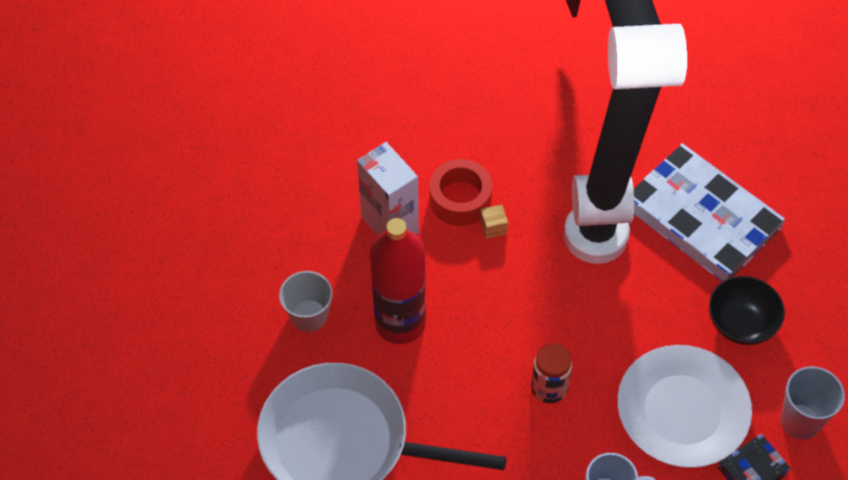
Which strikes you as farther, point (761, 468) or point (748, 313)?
point (748, 313)

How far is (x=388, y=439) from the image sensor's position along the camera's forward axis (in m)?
2.41

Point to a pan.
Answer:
[342,428]

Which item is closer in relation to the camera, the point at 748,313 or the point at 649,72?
the point at 649,72

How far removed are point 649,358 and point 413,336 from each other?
1.307 ft

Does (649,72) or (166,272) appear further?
(166,272)

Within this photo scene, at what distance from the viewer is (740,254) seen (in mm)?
2557

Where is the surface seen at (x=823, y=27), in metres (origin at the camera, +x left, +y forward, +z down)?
(-0.776, 2.860, -0.413)

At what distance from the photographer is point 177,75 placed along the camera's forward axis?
2807mm

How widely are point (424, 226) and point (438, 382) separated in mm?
308

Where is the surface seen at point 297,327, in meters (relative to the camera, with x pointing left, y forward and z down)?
(0.216, 2.515, 0.149)

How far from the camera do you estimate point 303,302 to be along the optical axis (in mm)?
2546

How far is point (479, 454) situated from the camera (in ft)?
7.65

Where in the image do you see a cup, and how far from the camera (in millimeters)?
(811, 401), 2424 millimeters

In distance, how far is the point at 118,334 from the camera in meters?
2.52

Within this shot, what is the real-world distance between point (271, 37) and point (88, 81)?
358mm

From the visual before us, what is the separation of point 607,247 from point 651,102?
0.50 meters

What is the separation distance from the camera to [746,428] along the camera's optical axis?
239.9 cm

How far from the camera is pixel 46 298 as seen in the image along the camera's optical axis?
2.56 m
